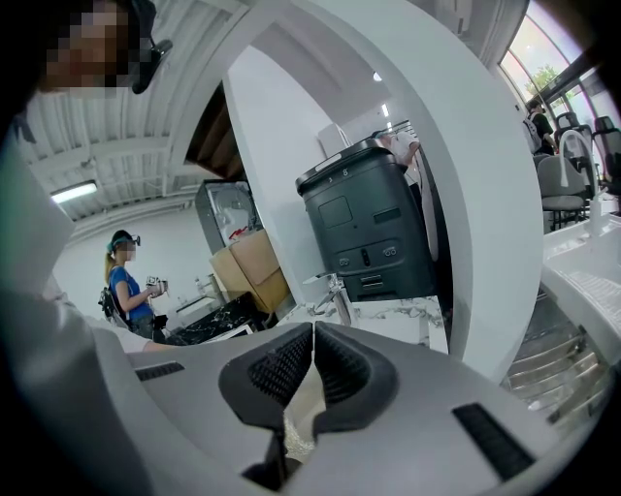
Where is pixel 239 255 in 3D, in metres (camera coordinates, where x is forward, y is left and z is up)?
(0.744, 0.398, -0.037)

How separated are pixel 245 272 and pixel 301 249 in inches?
14.97

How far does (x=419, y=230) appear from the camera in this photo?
58.7 cm

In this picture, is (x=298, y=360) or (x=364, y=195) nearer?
(x=298, y=360)

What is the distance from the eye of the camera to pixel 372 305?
0.379 m

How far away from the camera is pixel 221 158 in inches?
73.45

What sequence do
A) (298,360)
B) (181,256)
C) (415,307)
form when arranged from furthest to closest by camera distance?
(181,256) → (415,307) → (298,360)

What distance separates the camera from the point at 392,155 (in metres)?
0.565

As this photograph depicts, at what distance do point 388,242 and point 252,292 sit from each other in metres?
0.777

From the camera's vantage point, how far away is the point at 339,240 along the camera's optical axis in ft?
2.407

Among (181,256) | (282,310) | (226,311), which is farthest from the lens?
(181,256)

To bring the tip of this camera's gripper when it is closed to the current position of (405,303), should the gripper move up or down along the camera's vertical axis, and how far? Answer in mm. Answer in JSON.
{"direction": "down", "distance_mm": 87}

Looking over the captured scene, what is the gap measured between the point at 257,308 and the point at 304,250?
48.8 cm

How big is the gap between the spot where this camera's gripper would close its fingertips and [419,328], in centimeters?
32.6

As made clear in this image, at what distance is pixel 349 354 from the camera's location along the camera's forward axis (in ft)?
0.233

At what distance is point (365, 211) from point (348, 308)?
44.4 cm

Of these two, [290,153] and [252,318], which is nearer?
[252,318]

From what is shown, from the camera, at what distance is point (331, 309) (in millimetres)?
446

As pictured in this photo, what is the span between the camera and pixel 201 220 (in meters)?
1.618

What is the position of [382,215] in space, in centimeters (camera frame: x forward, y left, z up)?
(59.9, -30.5, 14.4)

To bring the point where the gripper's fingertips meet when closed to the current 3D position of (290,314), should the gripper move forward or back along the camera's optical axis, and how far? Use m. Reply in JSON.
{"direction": "forward", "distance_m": 0.380}

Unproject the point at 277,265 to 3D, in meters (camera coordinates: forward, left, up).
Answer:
(0.928, 0.225, -0.113)

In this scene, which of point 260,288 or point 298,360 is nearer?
point 298,360

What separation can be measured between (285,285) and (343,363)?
0.924 metres

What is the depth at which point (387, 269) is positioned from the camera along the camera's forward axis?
2.103 ft

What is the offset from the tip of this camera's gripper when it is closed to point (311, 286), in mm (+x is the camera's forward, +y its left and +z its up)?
(867, -1, -203)

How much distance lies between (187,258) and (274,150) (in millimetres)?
3041
